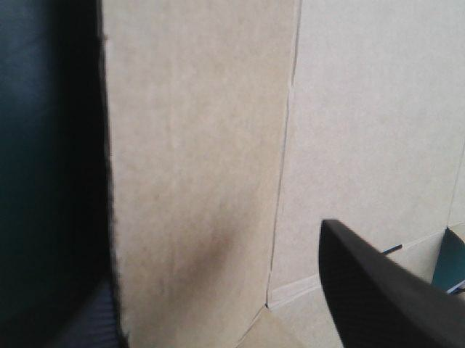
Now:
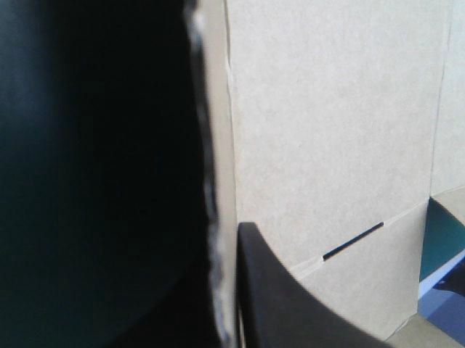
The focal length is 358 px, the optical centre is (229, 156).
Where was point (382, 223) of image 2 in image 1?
[401, 246]
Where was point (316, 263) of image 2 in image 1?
hidden
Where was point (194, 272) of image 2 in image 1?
on the gripper
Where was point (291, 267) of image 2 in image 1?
[316, 277]
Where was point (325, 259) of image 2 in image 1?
hidden
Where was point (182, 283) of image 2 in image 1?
on the gripper
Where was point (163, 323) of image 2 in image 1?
on the gripper
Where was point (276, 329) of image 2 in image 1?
on the gripper
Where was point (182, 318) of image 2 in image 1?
on the gripper
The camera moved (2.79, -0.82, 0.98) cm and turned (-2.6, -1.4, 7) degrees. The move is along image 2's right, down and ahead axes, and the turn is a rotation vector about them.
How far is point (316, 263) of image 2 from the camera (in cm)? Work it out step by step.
Match in image 1: hidden, so can't triangulate
Estimated depth ≈ 21.0 cm
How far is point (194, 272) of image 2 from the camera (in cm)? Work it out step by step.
Match in image 1: it moves with the camera, so can't triangulate
Estimated depth ≈ 8.5 cm
